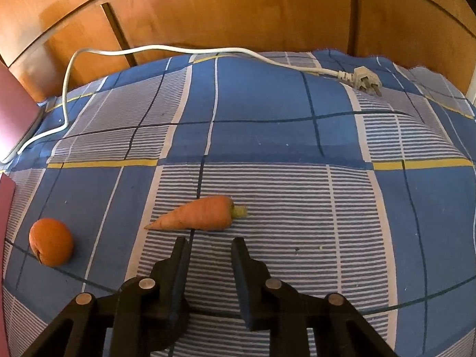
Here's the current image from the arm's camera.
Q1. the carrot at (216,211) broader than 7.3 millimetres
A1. Yep

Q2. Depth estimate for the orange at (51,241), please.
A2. Approximately 119 millimetres

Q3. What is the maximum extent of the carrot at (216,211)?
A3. Approximately 58 millimetres

